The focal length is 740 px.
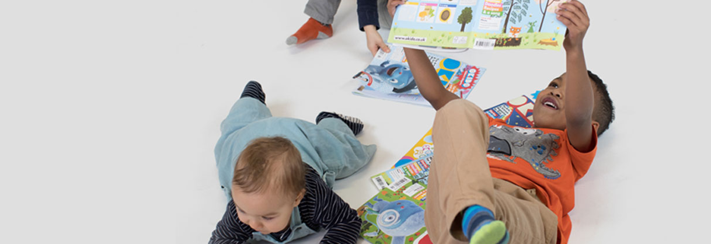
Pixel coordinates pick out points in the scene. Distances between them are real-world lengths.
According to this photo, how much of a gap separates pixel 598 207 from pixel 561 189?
185 mm

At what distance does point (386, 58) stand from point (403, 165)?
612 millimetres

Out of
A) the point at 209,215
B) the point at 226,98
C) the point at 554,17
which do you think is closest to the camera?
the point at 554,17

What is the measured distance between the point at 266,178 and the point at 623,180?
104 cm

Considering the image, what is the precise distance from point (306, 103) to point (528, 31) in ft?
3.22

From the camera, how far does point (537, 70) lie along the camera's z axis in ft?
8.44

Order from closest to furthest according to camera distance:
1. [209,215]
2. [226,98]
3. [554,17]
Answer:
[554,17]
[209,215]
[226,98]

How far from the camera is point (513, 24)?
183 centimetres

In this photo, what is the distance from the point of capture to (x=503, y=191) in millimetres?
1741

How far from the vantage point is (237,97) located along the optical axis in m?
2.62

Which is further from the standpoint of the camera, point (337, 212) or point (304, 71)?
point (304, 71)

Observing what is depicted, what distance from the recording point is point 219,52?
284 centimetres

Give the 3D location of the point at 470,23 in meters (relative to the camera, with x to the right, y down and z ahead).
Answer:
(0.29, -0.25, 1.89)

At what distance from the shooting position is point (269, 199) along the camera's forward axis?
1.73 metres

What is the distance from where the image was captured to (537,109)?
209 cm

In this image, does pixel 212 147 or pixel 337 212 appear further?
pixel 212 147

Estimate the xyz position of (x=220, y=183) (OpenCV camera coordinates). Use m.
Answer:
(-0.39, 0.18, 2.21)

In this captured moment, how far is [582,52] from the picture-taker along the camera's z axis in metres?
1.79

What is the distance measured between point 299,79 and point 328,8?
0.37 meters

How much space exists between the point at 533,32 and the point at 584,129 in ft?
0.99

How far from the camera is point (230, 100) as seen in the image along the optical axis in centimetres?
261

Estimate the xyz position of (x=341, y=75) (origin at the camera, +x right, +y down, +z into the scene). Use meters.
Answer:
(-0.05, -0.17, 2.69)
